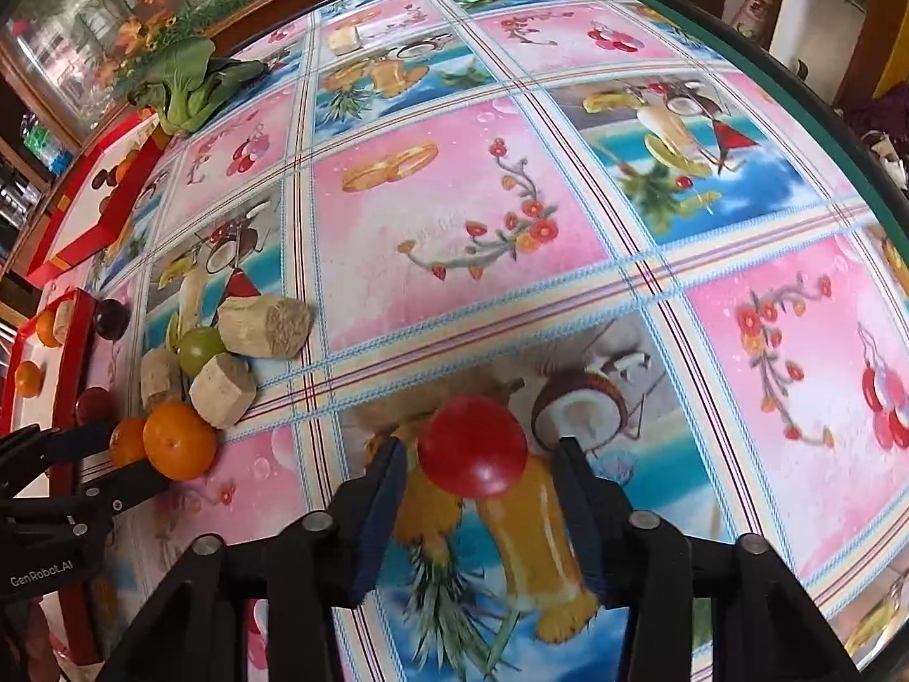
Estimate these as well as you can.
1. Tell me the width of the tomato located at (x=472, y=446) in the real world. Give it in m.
Around 0.031 m.
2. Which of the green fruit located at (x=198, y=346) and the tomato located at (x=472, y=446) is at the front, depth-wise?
The tomato.
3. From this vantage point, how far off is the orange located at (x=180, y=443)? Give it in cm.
Around 12.4 cm.
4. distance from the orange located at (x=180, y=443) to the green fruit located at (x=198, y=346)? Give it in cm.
Around 4.5 cm.
